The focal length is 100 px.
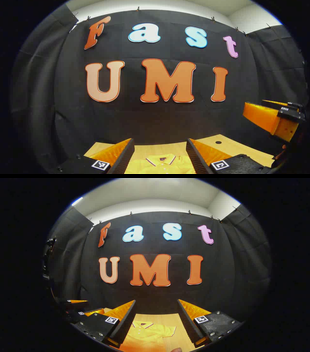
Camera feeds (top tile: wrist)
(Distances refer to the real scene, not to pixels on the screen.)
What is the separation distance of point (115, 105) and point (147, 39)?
1.916 feet

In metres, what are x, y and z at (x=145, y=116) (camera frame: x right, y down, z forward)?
(-0.067, 0.230, 0.670)

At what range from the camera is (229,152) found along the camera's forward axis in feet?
1.333

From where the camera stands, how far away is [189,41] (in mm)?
687

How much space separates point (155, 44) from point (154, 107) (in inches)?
20.14

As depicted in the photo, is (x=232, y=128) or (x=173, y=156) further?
(x=232, y=128)

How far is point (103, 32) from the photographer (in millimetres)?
668

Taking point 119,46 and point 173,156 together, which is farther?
point 119,46

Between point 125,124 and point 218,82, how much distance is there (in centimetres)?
81.3

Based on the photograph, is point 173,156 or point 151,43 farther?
point 151,43

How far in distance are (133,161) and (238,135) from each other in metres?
1.071

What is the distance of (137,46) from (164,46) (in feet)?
0.624

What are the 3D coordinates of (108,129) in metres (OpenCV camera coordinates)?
(-0.358, 0.355, 0.649)

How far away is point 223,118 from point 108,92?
953 millimetres

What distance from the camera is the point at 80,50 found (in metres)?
0.653

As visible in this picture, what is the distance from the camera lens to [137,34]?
2.207ft

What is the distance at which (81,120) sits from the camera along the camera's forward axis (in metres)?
0.601

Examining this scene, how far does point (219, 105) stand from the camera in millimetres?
708

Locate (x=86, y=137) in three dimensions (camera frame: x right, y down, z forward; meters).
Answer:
(-0.574, 0.449, 0.591)

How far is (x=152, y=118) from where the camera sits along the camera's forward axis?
672 mm

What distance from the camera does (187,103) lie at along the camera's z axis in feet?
2.256
